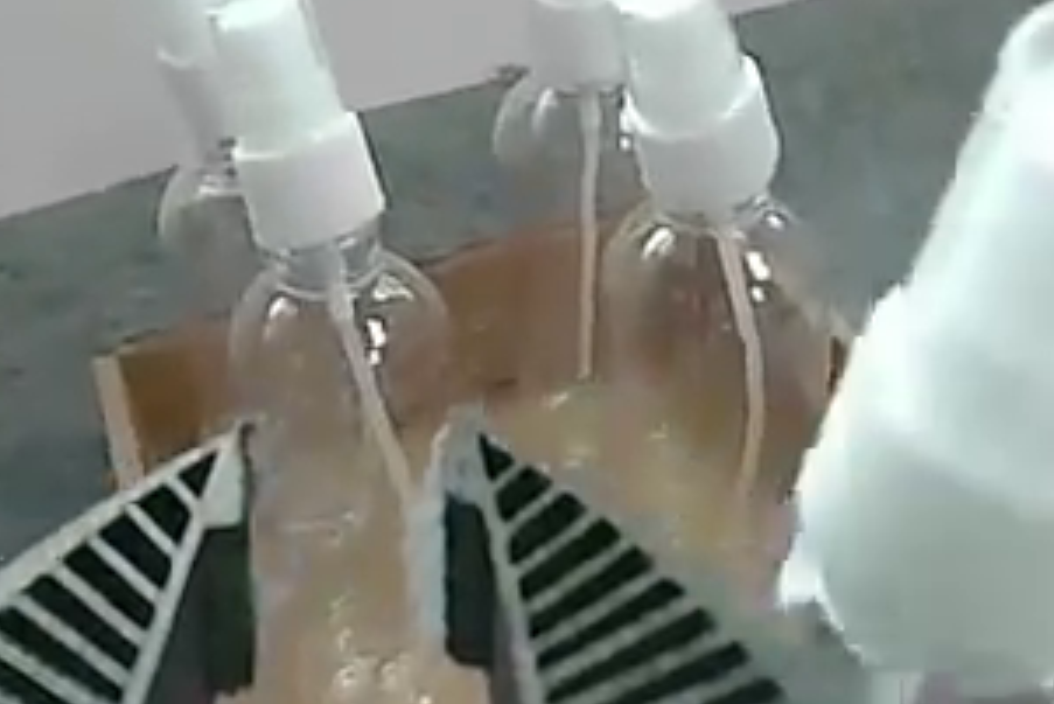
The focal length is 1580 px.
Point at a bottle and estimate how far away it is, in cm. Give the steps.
Location: (344, 348)
Edge pixels: (232, 363), (452, 350)
Span in the image = √((452 - 232)² + (363 - 350)²) = 220 px
Physical span ≈ 3.9 cm
Distance from the camera = focal length · physical span / span in the image = 1580 · 3.9 / 220 = 28.0 cm
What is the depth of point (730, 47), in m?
0.24
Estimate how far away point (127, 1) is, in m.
0.47
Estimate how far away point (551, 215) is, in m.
0.34
